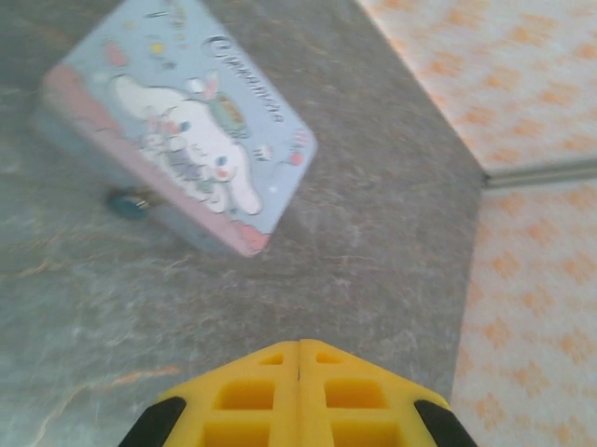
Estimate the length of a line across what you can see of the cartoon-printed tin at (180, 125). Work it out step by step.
Physical size ≈ 17.2 cm
Endpoints: (88, 37), (278, 219)
Apparent size = sqrt((278 - 88)^2 + (219 - 37)^2) = 263 px
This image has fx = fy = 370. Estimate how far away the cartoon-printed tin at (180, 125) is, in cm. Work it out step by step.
Distance = focal length * physical size / apparent size = 370 * 17.2 / 263 = 24.2 cm
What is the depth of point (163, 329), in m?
0.31
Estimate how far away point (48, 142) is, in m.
0.25
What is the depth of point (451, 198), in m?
0.67
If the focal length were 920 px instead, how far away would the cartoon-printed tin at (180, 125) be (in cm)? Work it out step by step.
Distance = focal length * physical size / apparent size = 920 * 17.2 / 263 = 60.2 cm
